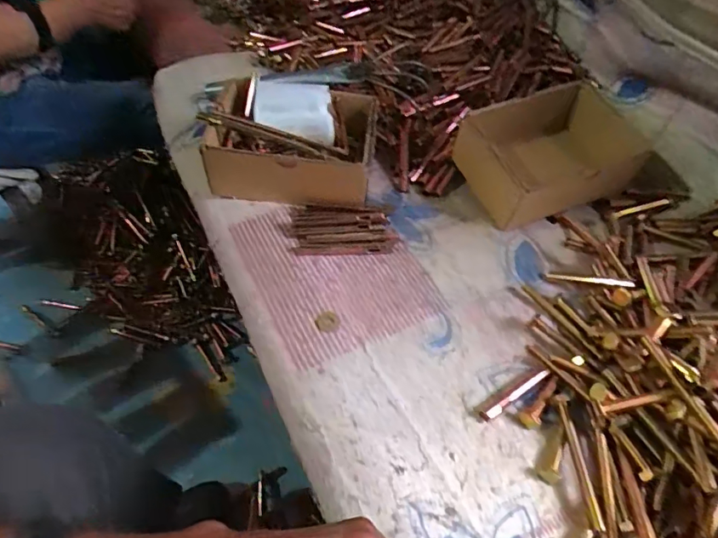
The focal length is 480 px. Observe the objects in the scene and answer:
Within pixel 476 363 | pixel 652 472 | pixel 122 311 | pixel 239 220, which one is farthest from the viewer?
pixel 122 311

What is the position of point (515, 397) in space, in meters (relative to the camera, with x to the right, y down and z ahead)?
(0.141, 0.115, 0.435)

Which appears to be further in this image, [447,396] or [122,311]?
[122,311]

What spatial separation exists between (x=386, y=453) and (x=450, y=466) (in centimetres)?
5.4

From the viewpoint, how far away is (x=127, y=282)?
102.1 cm

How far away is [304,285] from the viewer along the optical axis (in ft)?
1.617

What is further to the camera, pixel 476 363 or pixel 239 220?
pixel 239 220

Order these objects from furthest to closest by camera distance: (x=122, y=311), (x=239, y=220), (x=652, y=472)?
(x=122, y=311) → (x=239, y=220) → (x=652, y=472)

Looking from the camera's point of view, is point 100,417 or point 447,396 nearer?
point 447,396

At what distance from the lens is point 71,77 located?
31.95 inches

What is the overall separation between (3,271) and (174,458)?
0.576 metres

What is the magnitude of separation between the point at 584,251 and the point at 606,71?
0.363 meters

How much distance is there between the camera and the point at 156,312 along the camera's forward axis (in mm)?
1001

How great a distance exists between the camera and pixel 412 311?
0.490 metres

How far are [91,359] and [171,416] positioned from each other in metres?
0.199

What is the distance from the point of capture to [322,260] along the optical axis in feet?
1.689

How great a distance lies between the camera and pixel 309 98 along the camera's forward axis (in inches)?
21.99

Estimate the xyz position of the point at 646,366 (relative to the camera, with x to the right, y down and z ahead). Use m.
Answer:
(0.245, 0.083, 0.411)

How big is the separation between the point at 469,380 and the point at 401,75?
1.343 feet

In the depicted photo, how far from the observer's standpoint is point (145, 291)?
3.335 ft

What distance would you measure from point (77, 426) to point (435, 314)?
2.418 ft

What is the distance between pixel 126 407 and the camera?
0.899 metres

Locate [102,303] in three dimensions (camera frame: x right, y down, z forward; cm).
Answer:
(-53.3, 7.2, 100.4)
